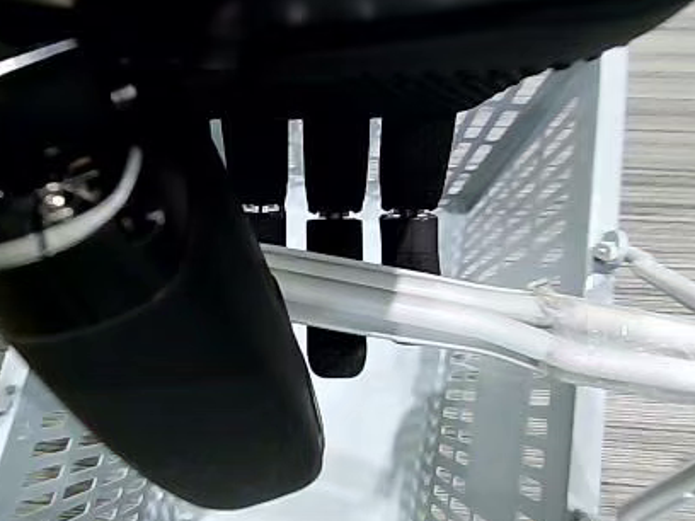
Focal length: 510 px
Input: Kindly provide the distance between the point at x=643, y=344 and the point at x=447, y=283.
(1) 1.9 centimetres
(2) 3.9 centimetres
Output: 2
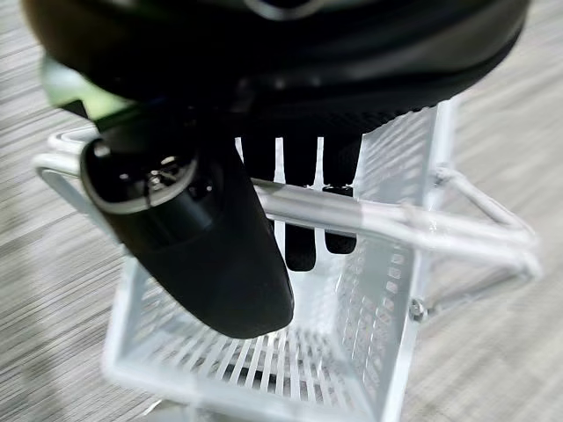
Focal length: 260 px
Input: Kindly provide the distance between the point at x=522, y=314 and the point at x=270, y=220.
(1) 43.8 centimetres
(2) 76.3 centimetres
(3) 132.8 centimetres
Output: 2
